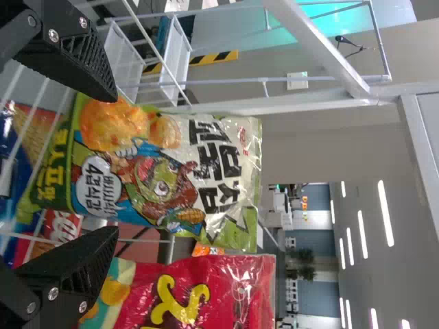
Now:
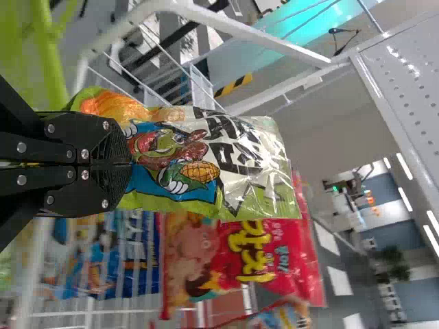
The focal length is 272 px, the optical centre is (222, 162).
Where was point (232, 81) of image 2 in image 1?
[215, 53]
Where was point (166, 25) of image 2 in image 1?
out of view
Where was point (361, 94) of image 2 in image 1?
[341, 114]
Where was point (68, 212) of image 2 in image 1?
on the gripper
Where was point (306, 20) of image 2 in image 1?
[312, 14]
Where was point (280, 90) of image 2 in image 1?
[285, 106]
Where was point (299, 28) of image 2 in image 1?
hidden
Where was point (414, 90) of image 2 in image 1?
out of view
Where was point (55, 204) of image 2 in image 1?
on the gripper
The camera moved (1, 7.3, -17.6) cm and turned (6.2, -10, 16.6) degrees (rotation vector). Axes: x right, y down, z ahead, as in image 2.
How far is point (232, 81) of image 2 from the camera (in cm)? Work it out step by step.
Match in image 1: (215, 53)
Lens distortion: small
Without the rotation = (215, 53) rotated by (-6.2, 10, -16.6) degrees = (236, 85)
Parallax in x = 236 − 232 = 4 px, too small to triangulate
Estimated depth ≈ 209.5 cm
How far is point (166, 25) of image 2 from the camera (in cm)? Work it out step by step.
Match in image 1: out of view, so can't triangulate
Estimated depth ≈ 289.4 cm
